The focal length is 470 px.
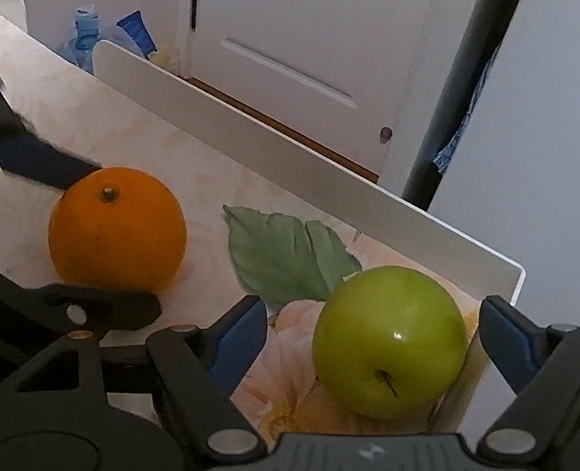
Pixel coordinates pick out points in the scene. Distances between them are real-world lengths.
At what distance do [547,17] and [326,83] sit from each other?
1.130 m

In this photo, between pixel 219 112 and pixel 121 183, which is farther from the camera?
pixel 219 112

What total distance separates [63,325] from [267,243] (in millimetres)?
110

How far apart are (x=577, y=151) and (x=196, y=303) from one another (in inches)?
7.71

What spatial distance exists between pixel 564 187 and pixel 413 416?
149 mm

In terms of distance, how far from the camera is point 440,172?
0.275 meters

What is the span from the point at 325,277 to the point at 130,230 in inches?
3.46

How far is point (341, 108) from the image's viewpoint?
128.1 cm

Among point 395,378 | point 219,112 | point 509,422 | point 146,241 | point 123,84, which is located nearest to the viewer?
point 509,422

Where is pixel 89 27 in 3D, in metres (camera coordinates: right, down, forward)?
(-0.457, -0.436, 0.902)

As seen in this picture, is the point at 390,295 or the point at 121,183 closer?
the point at 390,295

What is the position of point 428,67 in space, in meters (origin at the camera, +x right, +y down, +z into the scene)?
(0.071, -0.087, 0.227)

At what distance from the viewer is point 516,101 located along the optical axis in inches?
8.22

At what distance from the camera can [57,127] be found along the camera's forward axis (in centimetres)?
25.1

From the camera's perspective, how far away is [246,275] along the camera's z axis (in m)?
0.207

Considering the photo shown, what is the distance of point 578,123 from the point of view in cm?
19.5

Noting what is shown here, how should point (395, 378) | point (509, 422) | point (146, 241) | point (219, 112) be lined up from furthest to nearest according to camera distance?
1. point (219, 112)
2. point (146, 241)
3. point (395, 378)
4. point (509, 422)

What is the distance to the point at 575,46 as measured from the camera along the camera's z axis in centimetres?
17.4

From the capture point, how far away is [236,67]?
1.418 metres

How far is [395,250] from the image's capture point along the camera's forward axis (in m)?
0.212

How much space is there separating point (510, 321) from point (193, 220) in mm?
154

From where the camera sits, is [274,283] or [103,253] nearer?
[103,253]

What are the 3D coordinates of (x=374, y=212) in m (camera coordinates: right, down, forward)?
(0.037, -0.010, 0.206)
